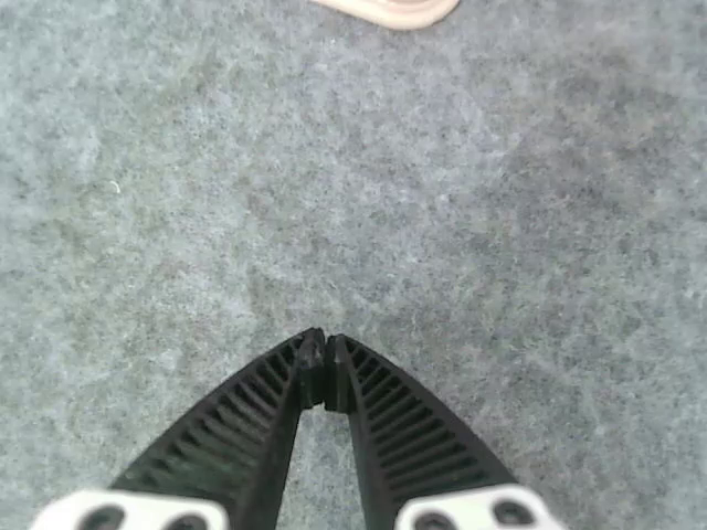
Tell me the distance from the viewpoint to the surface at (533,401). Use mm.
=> 135 mm, roughly.
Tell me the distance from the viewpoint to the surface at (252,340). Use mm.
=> 136 mm, roughly.
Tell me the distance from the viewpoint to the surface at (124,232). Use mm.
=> 138 mm, roughly.
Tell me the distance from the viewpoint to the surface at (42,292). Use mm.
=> 135 mm, roughly.
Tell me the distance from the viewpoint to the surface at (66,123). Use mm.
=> 140 mm, roughly.
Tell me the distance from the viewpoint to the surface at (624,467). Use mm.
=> 135 mm, roughly.
